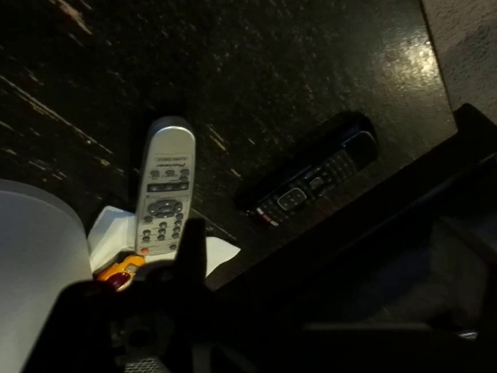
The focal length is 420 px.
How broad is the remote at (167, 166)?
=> I'd say 4.4 cm.
